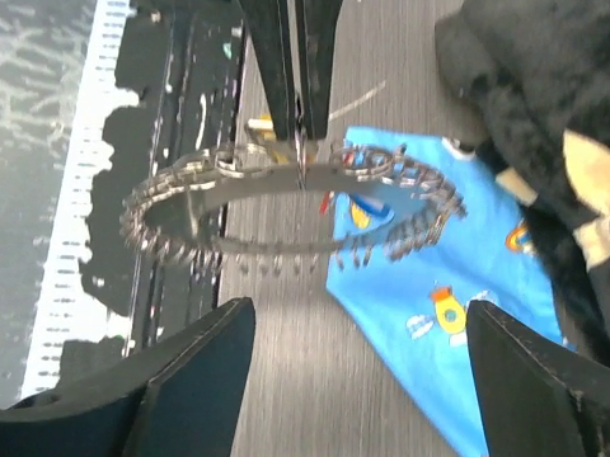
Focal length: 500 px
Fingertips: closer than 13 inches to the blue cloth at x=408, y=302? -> yes
